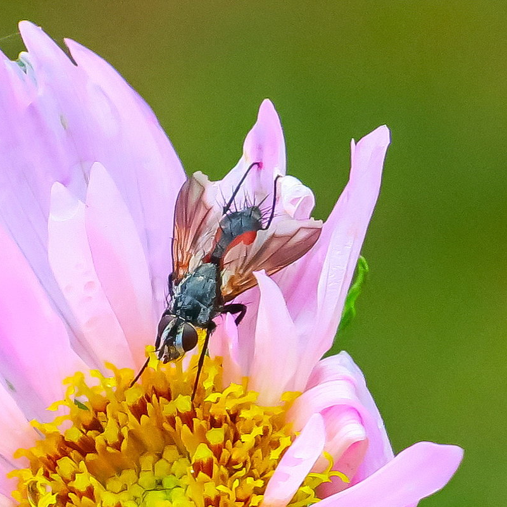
### Estimate how far from the lens the pink petal @ (x=23, y=142) is. In inches, please. A rough figure will do. Use a full sentence.
Relative to the camera, the pink petal @ (x=23, y=142) sits at a depth of 2 inches.

